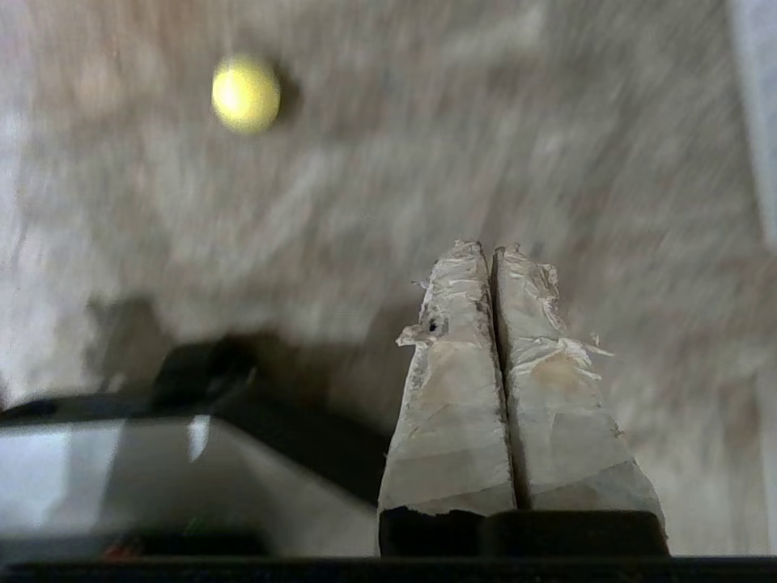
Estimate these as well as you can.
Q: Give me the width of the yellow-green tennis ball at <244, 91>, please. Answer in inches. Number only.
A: 2.6
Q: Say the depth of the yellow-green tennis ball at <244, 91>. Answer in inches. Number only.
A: 20.4
